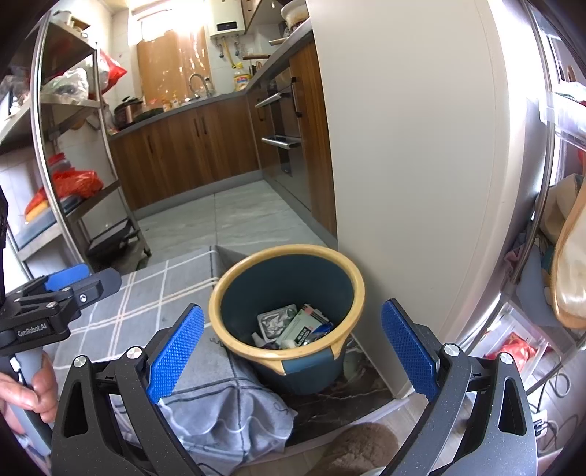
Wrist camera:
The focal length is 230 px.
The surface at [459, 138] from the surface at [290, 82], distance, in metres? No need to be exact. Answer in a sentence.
Measured point to point, the surface at [459, 138] and the surface at [290, 82] are 0.73 metres apart.
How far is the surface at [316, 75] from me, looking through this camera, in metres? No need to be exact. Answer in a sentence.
Along the camera's viewing axis, the surface at [316, 75] is 0.50 metres out.
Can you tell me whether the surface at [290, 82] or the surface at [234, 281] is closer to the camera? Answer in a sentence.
Of the surface at [290, 82] and the surface at [234, 281], nearest the camera position is the surface at [234, 281].
